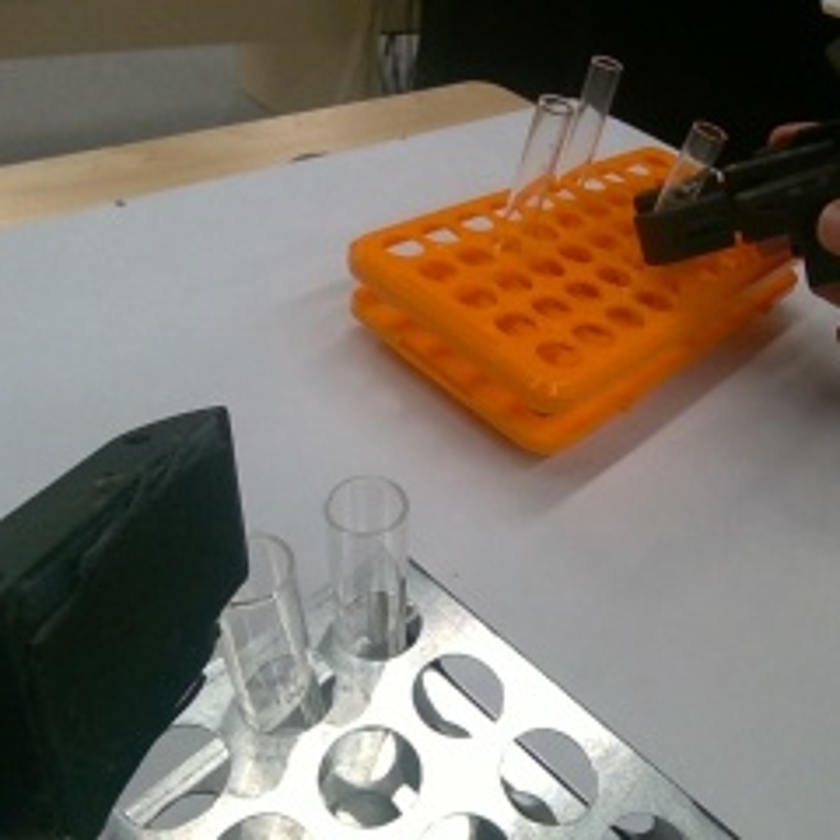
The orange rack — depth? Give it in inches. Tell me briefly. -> The orange rack sits 12.2 inches from the camera.
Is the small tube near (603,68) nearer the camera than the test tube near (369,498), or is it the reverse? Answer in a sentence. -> Comparing the small tube near (603,68) with the test tube near (369,498), the nearer to the camera is the test tube.
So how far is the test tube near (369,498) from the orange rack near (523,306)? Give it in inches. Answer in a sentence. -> From the test tube near (369,498) to the orange rack near (523,306) it is 7.1 inches.
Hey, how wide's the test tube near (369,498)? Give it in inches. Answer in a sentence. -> To fit around the test tube near (369,498), the fingers should spread 0.5 inches.
